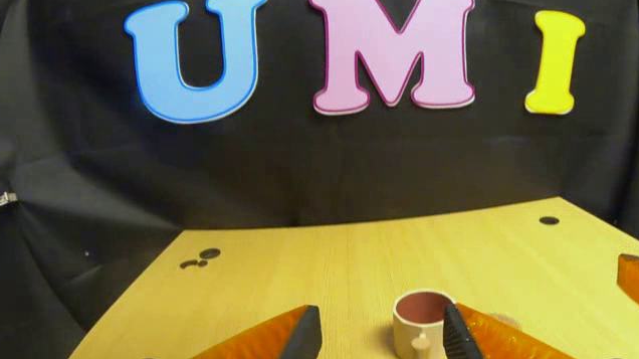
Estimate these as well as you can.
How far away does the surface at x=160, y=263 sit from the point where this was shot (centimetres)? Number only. 64.8
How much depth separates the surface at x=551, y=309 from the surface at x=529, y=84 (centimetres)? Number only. 22.6
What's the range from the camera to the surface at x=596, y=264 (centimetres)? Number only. 42.1
